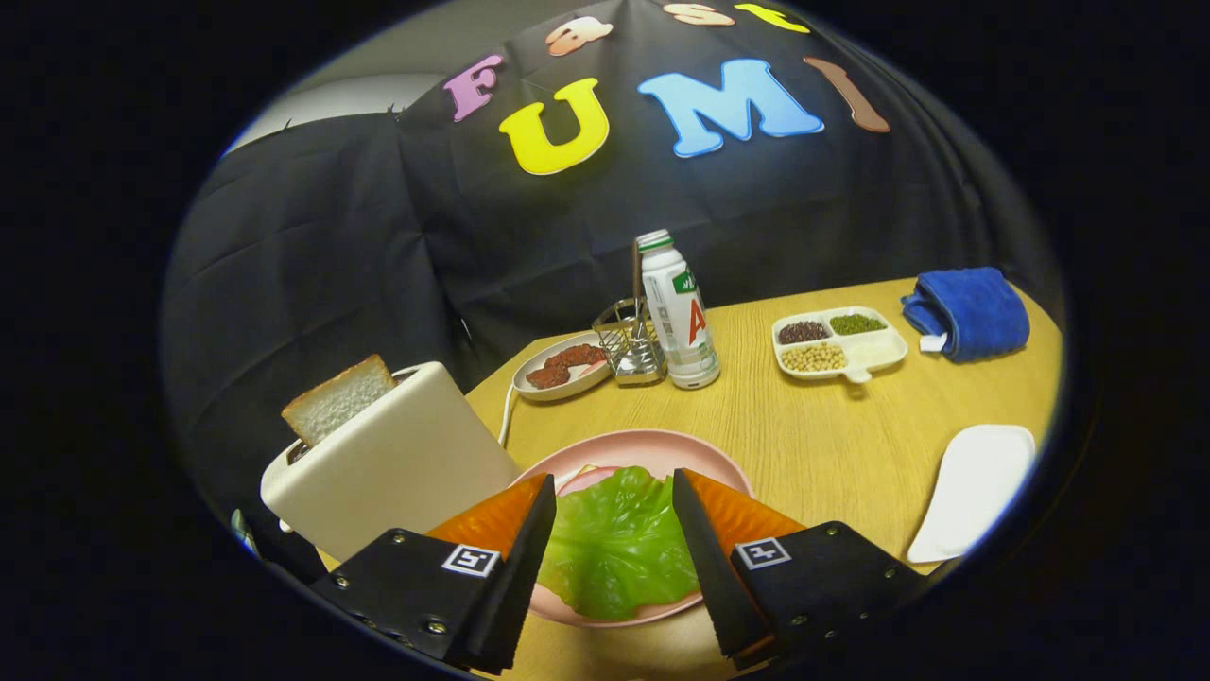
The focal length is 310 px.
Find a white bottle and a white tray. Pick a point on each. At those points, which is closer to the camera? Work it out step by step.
White bottle: pixel (669, 285), depth ≈ 30.1 cm
White tray: pixel (875, 348), depth ≈ 24.7 cm
Compare the depths: 24.7 < 30.1
Closer: white tray
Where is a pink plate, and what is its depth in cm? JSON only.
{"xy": [662, 450], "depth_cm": 24.7}
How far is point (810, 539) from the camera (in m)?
0.06
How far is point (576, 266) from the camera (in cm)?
74.7
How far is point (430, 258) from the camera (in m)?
0.94
